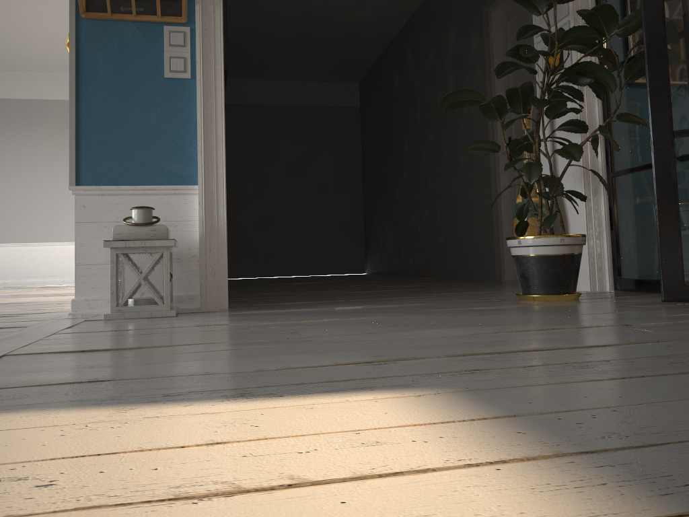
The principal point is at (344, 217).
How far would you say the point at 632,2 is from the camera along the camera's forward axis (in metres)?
3.12

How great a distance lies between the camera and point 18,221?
8.22 meters

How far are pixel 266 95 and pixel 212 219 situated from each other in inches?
257

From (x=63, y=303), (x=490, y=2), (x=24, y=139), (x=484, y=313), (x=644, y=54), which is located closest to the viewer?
(x=484, y=313)

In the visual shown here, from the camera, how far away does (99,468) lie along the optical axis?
0.63 m

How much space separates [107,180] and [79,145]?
8.3 inches

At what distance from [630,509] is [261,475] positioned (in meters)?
0.33

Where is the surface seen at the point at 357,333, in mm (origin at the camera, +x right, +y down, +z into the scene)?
(38, 335, 1723)

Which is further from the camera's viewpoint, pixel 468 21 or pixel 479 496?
pixel 468 21

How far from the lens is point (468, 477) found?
22.6 inches

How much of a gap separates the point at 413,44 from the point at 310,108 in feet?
9.05

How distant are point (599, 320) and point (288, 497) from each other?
1532mm

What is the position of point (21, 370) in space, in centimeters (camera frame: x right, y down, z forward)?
(-69, 33, 127)

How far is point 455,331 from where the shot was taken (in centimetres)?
168

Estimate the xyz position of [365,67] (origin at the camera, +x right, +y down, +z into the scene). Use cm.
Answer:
(30, -218, 865)

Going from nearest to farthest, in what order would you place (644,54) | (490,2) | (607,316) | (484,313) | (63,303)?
1. (607,316)
2. (484,313)
3. (644,54)
4. (63,303)
5. (490,2)

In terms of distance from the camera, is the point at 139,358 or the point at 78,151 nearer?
the point at 139,358

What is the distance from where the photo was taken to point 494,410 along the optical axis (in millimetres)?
808

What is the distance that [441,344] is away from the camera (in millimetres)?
1460

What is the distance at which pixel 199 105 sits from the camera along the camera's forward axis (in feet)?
9.42

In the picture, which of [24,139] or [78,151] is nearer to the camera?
[78,151]

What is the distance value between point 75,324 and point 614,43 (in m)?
3.02

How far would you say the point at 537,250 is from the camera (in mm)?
2661
